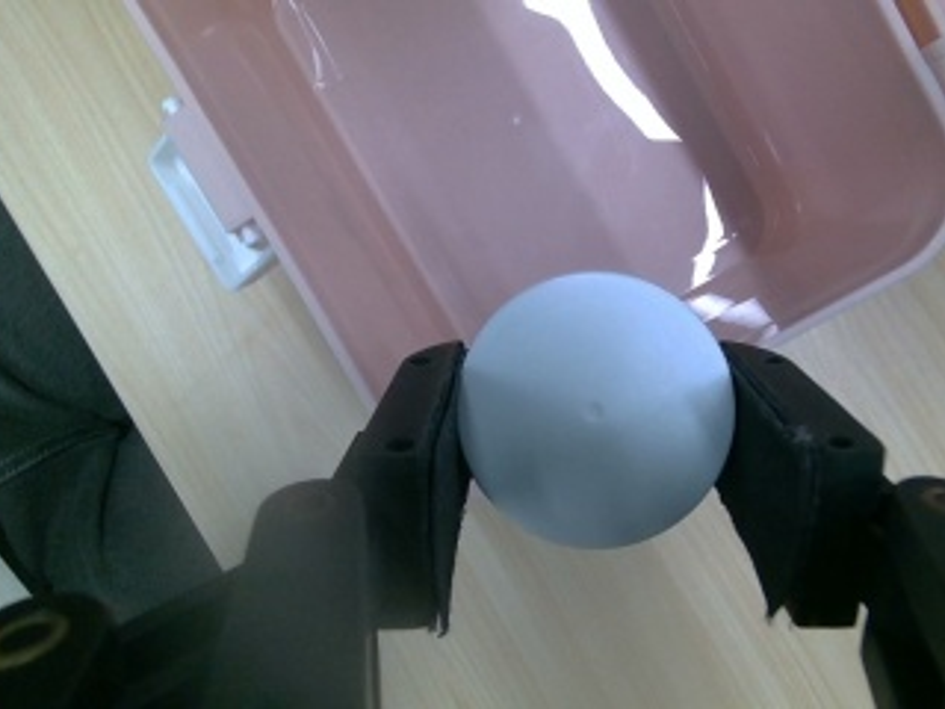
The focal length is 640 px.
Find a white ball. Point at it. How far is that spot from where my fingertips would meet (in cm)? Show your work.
Where the fingertips would meet: at (584, 391), depth ≈ 11.2 cm
White ball: at (598, 391), depth ≈ 8.9 cm
Ahead = object depth - fingertip depth = 8.9 - 11.2 = -2.3 cm
Right of the fingertips ≈ 0.0 cm
Down from the fingertips ≈ -0.1 cm
Distance = √(ahead² + right² + down²) = √((-2.3)² + 0.0² + (-0.1)²) = 2.3 cm
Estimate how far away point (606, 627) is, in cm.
30.7
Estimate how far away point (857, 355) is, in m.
0.286
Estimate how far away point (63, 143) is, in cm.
28.5
